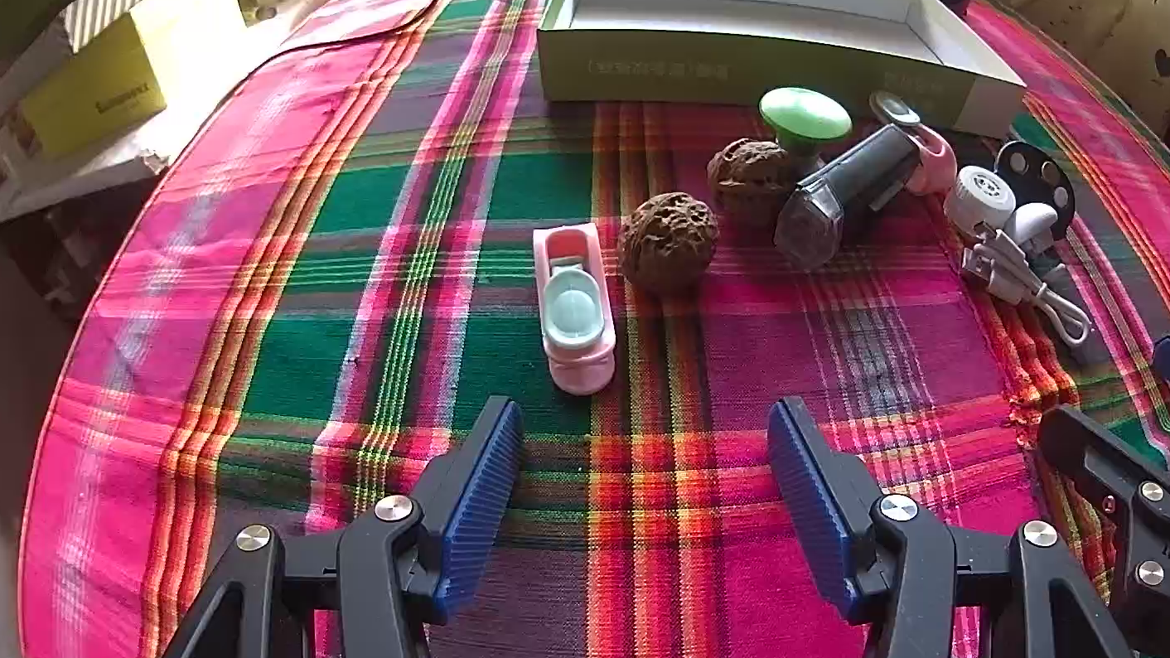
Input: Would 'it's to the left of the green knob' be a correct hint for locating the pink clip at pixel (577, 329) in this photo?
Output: yes
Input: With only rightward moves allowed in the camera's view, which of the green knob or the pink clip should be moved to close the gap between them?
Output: the pink clip
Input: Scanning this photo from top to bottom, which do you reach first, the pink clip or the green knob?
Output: the green knob
